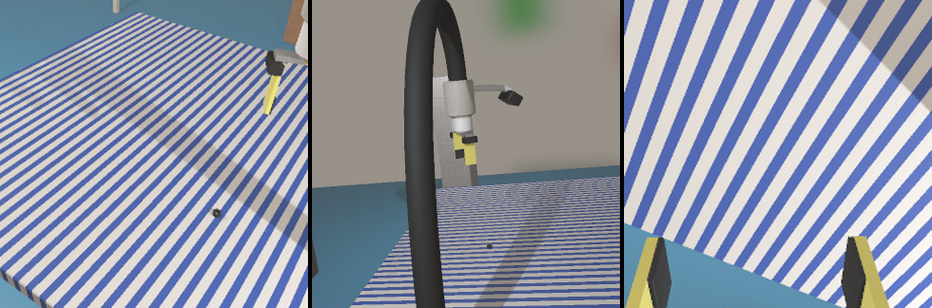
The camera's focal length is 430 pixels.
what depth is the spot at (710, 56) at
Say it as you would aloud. Thirty-seven centimetres.
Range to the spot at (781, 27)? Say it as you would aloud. Thirty-six centimetres.
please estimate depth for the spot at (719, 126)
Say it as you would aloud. Forty centimetres.
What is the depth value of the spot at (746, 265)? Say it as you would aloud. Forty-nine centimetres.
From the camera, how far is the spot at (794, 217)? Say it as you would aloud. Forty-six centimetres.
